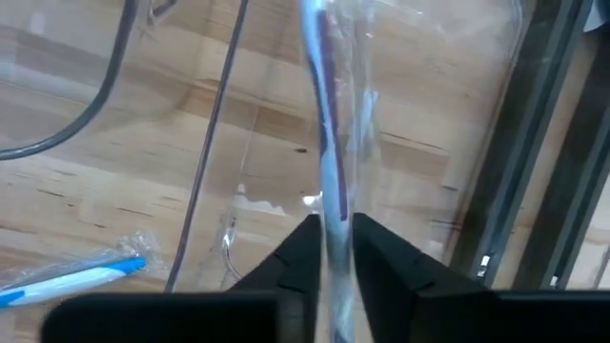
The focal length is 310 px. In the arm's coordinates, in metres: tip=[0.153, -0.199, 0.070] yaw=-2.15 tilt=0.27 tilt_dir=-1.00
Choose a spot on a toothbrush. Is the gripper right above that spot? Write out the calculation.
Toothbrush: at (32, 293)
Spot straight below the gripper: (313, 185)
Error right in the image ≈ -0.156 m
Error up in the image ≈ -0.055 m
Image right, in the arm's axes = (cos(yaw), sin(yaw)) = (cos(-2.15), sin(-2.15)) = (-0.547, -0.837)
Image up, in the arm's axes = (-sin(yaw), cos(yaw)) = (0.837, -0.547)
Move = error right × image right + error up × image up = -0.156 × (-0.547, -0.837) + (-0.055) × (0.837, -0.547) = (0.039, 0.161) m
Goal = tip + move = (0.153, -0.199) + (0.039, 0.161) = (0.192, -0.038) m
Distance to move = √(0.039² + 0.161²) = 0.166 m
Lined up (within 0.02 m)? 0.166 ≥ 0.02, so no
